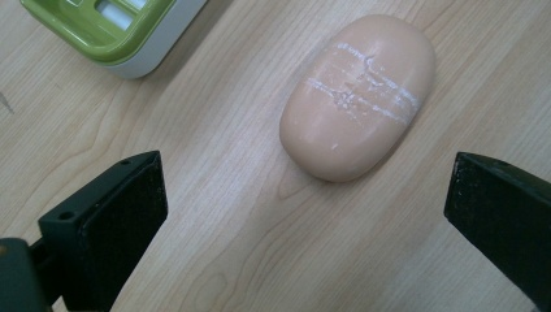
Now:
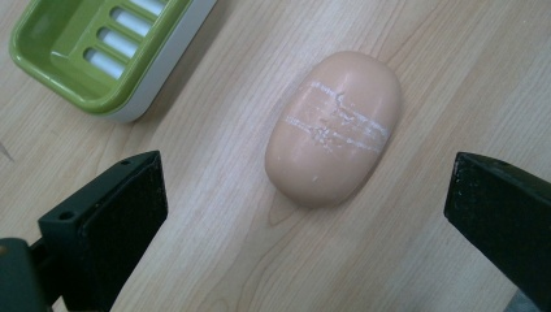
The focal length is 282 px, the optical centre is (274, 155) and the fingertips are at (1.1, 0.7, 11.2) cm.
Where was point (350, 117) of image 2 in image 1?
[378, 83]
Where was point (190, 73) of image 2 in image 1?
[206, 32]
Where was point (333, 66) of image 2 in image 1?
[363, 28]
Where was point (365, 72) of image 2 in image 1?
[399, 36]
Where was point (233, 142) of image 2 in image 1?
[246, 107]
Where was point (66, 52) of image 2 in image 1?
[77, 1]
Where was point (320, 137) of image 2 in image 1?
[344, 102]
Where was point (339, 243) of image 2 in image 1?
[353, 223]
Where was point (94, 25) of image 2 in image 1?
out of view
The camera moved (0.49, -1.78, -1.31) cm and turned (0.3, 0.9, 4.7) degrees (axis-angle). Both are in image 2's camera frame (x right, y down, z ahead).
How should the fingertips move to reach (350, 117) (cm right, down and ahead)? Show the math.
Match in image 1: (378, 83)
Lens distortion: small
Corrected for the turn = (378, 83) rotated by (-0.3, -0.9, -4.7) degrees = (367, 77)
Shift in y = 77 - 117 = -40 px
Pixels from centre = 77 - 155 = -78 px
Depth = (focal length · move down - pixels from centre · move ahead) / shift = (282 · (-1.78) - (-78) · (-1.31)) / (-40) = (-501.96 - 102.18) / (-40) = -604.14 / (-40) = 15.1 cm
Right of the camera = (x - centre x) · depth / focal length = (350 - 274) · 15.1 / 282 = 4.1 cm
Down from the camera = (y - centre y) · depth / focal length = (117 - 155) · 15.1 / 282 = -2.0 cm
Offset = (right, down, depth) - fingertips = (4.1, -2.0, 15.1) - (1.1, 0.7, 11.2) = (3.0, -2.7, 3.9) cm
Would closing now pinch that exact spot? no
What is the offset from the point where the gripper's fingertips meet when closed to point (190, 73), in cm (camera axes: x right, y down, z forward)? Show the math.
Match in image 1: (206, 32)
Lens distortion: small
Corrected for the turn = (206, 32) rotated by (-0.3, -0.9, -4.7) degrees = (192, 39)
Shift in y = 39 - 73 = -34 px
Pixels from centre = 39 - 155 = -116 px
Depth = (focal length · move down - pixels from centre · move ahead) / shift = (282 · (-1.78) - (-116) · (-1.31)) / (-34) = (-501.96 - 151.96) / (-34) = -653.92 / (-34) = 19.2 cm
Right of the camera = (x - centre x) · depth / focal length = (190 - 274) · 19.2 / 282 = -5.7 cm
Down from the camera = (y - centre y) · depth / focal length = (73 - 155) · 19.2 / 282 = -5.6 cm
Offset = (right, down, depth) - fingertips = (-5.7, -5.6, 19.2) - (1.1, 0.7, 11.2) = (-6.8, -6.3, 8.0) cm
Would closing now pinch that exact spot? no
